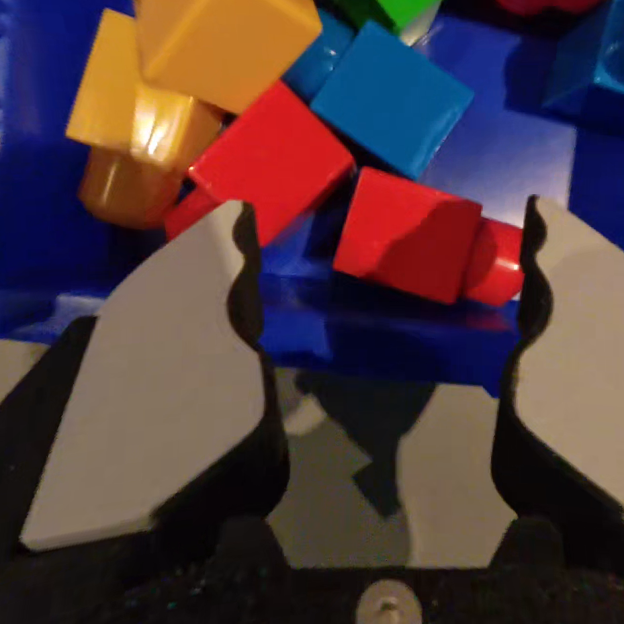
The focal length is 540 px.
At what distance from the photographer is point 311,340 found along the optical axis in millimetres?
145

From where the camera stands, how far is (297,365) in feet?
0.482

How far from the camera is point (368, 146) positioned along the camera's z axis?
150 mm

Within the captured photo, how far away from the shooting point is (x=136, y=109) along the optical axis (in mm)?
155

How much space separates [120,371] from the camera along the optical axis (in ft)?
0.285

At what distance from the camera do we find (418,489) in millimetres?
200

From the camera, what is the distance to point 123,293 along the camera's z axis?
101 mm

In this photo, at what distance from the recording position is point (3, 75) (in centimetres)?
14.2

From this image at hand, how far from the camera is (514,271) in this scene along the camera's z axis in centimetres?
15.4
